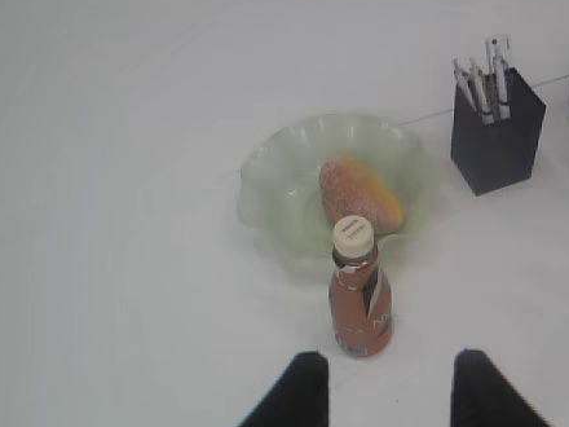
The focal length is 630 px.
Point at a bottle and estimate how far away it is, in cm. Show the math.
Position in the image: (358, 289)
Opposite edges: (329, 288), (389, 283)
Apparent span = sqrt((389 - 329)^2 + (288 - 283)^2) = 60 px
True span ≈ 5.2 cm
Depth = focal length * true span / apparent span = 630 * 5.2 / 60 = 54.6 cm
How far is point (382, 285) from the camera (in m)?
0.556
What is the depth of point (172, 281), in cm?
69.4
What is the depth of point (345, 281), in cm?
53.3
